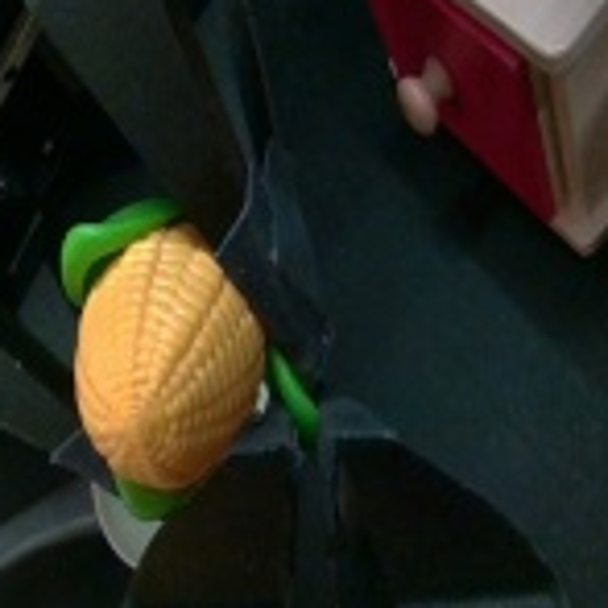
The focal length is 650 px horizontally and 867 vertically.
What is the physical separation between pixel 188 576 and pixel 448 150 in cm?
30.9

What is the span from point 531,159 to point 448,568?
0.218m

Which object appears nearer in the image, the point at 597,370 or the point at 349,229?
the point at 597,370

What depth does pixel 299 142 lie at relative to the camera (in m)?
0.412

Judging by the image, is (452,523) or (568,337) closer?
(452,523)

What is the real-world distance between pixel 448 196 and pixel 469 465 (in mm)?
111

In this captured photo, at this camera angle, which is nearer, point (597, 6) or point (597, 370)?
point (597, 6)

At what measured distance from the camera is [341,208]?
37.9cm

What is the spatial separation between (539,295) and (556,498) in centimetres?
7.3

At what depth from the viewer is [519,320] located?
310 millimetres

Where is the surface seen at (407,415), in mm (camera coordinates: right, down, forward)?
(50, 41, 318)

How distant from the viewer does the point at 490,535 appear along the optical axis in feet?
0.275

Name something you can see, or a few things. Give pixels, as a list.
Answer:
- cob [167,357]

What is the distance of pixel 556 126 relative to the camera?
0.246 m

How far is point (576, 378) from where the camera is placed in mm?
289

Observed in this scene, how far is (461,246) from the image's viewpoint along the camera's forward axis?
337 mm

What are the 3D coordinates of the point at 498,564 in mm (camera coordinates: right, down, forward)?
(23, 23, 78)

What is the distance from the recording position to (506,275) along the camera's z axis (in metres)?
0.320
